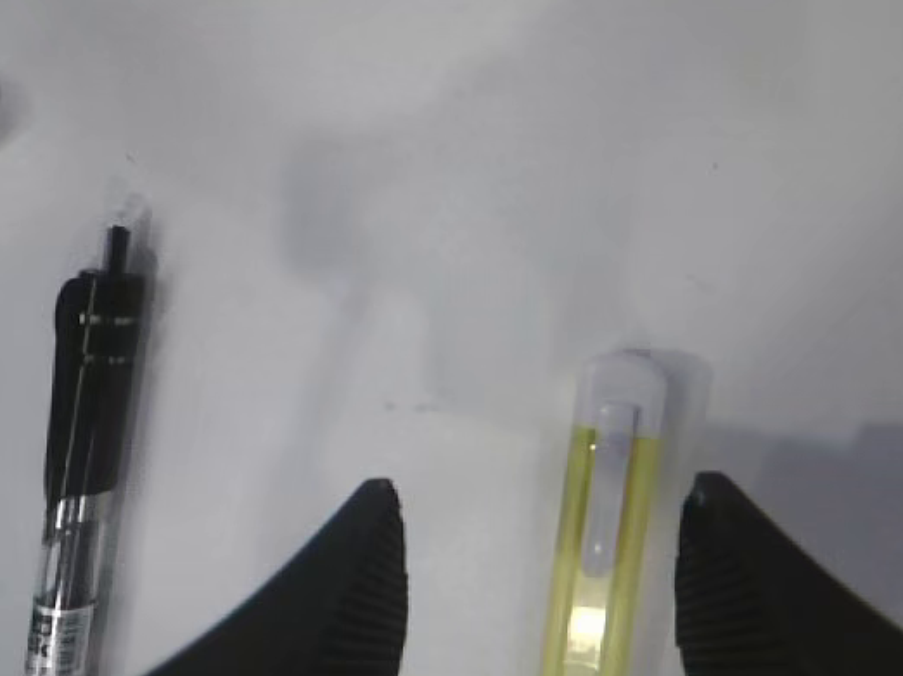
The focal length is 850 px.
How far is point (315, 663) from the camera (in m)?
0.077
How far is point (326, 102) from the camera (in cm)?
15.9
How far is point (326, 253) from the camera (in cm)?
16.1
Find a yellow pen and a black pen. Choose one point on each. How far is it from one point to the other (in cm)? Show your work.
Yellow pen: pixel (621, 386), depth ≈ 14.7 cm
Black pen: pixel (99, 308), depth ≈ 16.1 cm
Offset across the image ≈ 9.8 cm
Depth offset = 16.1 - 14.7 = 1.4 cm
Straight-line distance = √(offset across the image² + depth offset²) = √(9.8² + 1.4²) = 9.9 cm
